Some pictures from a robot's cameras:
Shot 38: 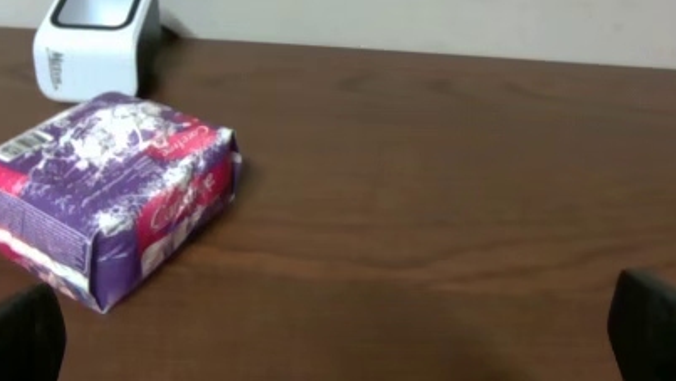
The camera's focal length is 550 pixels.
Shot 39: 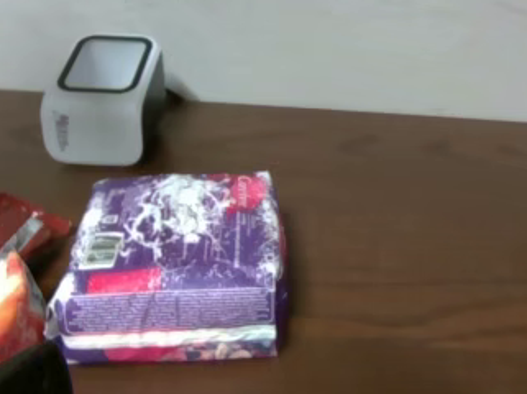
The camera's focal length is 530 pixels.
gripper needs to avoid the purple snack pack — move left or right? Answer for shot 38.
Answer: right
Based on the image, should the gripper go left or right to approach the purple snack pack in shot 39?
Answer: left
